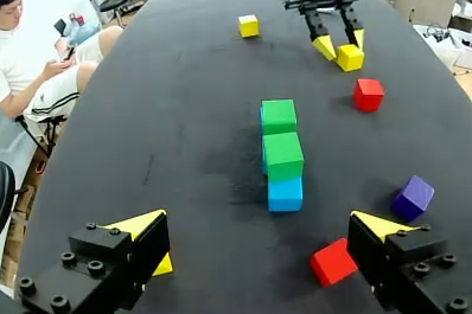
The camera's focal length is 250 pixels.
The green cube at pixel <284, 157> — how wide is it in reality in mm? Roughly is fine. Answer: 30
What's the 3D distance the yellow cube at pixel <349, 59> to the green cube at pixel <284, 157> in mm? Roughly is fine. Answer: 224
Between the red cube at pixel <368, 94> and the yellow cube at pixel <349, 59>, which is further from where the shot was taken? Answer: yellow cube
